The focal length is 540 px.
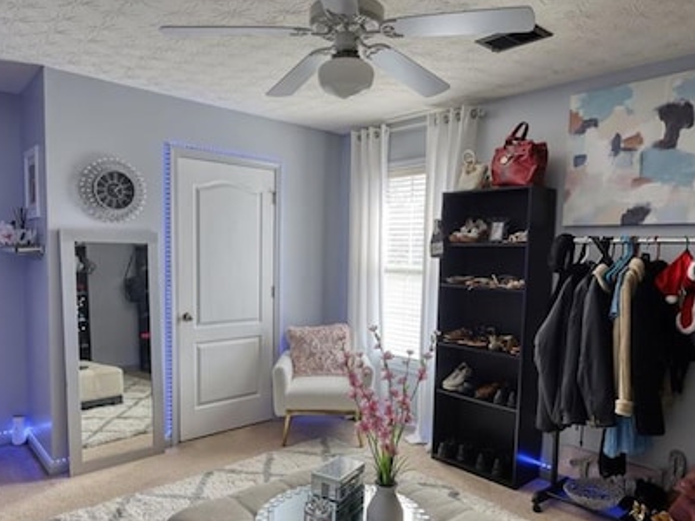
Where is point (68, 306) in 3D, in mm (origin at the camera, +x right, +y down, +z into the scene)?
(-1719, 289, 3279)

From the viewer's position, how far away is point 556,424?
2.91 meters

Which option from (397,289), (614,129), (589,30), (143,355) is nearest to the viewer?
(589,30)

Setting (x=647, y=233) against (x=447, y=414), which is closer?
(x=647, y=233)

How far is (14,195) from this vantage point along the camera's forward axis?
3.70m

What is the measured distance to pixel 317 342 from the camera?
13.8ft

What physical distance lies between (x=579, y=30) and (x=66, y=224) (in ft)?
9.75

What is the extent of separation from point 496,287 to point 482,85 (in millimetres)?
1232

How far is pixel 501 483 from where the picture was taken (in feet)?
10.6

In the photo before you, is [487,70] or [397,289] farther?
[397,289]

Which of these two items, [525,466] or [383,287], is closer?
[525,466]

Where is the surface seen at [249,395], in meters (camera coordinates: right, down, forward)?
(-0.79, 1.09, 4.25)

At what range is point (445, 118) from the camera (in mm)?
3841

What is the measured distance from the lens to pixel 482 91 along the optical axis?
3.49m

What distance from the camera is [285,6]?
2311 mm

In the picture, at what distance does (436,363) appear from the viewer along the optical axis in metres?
3.68

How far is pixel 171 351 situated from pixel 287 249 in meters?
1.27

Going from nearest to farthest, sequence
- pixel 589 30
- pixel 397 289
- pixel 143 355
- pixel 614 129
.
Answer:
pixel 589 30, pixel 614 129, pixel 143 355, pixel 397 289

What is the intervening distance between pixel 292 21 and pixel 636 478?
296 centimetres

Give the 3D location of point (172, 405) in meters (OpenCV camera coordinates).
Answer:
(-1.26, 1.05, 3.81)

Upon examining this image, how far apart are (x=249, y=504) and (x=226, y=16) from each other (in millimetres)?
2040

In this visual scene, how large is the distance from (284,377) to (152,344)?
0.95 meters

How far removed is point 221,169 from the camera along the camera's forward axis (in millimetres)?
4032
